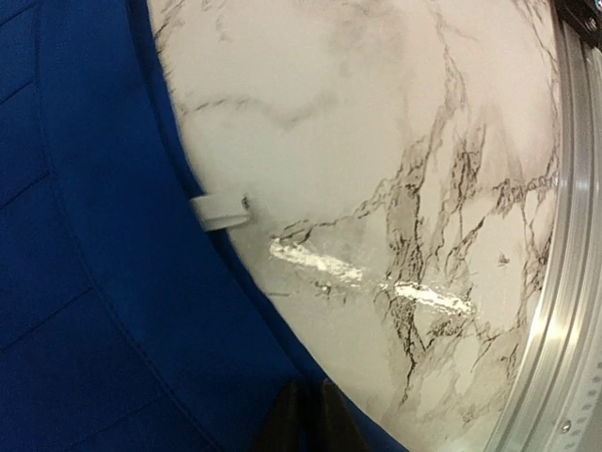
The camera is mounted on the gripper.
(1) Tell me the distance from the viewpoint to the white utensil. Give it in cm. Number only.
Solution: no white utensil in this image
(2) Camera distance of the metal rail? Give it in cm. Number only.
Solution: 13.6
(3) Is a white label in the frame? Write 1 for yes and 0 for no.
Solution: 1
